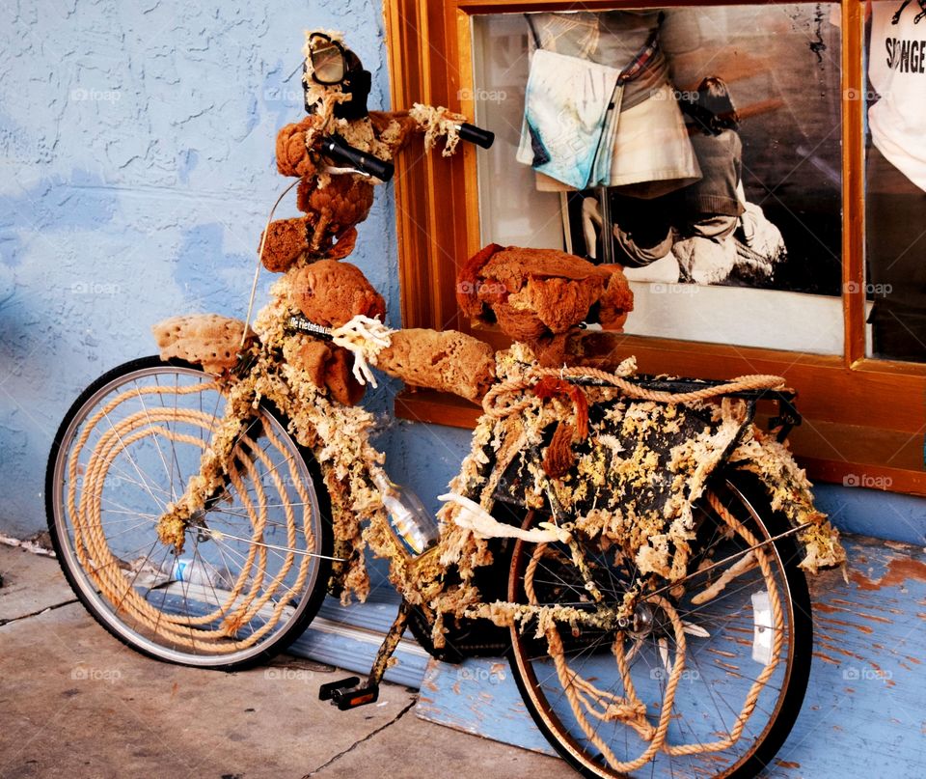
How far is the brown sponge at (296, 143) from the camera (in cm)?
307.4
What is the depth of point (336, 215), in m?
3.217
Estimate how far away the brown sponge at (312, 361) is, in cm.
319.5
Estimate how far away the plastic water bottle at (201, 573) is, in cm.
425.0
